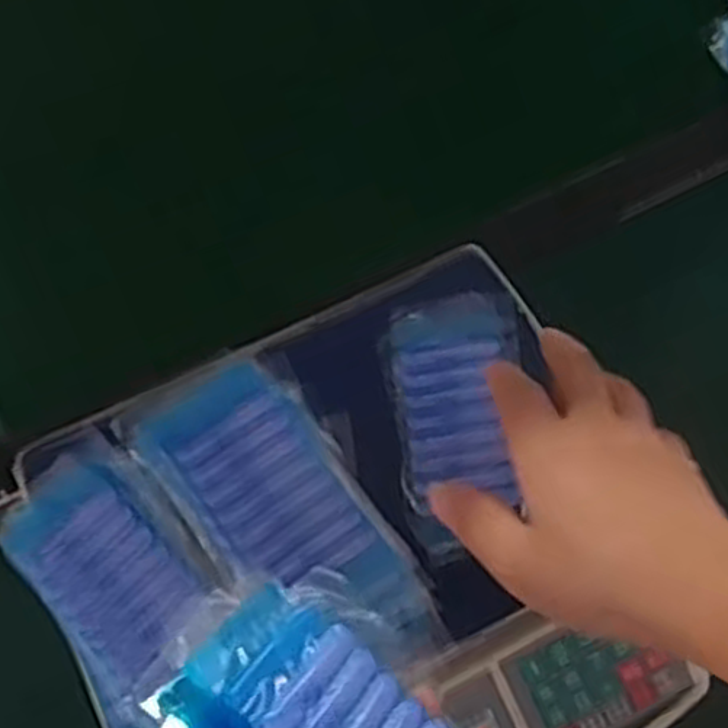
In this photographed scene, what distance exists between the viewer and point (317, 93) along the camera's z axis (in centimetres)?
97.7

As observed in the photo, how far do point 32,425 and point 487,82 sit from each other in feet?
1.632

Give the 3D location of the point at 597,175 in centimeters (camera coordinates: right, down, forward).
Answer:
(20.9, -16.9, 88.9)

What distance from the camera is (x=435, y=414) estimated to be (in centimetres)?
51.8

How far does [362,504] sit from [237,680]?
16.5cm

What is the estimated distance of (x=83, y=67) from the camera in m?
0.957

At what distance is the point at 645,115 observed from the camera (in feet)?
2.813

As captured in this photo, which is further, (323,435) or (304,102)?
(304,102)

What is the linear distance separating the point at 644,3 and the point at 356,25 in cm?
27.2

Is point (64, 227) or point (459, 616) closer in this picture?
point (459, 616)

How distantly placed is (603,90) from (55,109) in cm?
48.2

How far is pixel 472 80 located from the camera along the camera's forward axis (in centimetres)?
94.0

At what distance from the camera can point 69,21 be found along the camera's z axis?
37.51 inches

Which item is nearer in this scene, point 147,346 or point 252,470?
point 252,470

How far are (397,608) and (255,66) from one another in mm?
659

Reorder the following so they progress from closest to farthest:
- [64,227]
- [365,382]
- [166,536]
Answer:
[166,536] < [365,382] < [64,227]

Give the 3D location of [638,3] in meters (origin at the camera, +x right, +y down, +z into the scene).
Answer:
(0.232, -0.304, 0.839)

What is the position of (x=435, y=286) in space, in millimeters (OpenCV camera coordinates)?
(39, -41, 541)

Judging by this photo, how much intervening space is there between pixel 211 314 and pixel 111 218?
120 millimetres

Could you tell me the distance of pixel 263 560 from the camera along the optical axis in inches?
18.13

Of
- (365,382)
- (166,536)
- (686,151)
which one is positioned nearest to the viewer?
(166,536)

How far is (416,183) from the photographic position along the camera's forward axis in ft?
3.195

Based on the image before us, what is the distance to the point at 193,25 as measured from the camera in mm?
969
